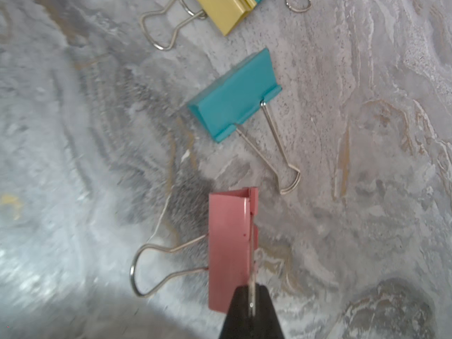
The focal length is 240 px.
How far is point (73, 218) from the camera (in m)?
0.117
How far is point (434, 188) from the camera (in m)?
0.215
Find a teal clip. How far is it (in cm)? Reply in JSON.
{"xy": [234, 95], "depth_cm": 13.2}
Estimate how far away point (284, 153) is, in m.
0.157
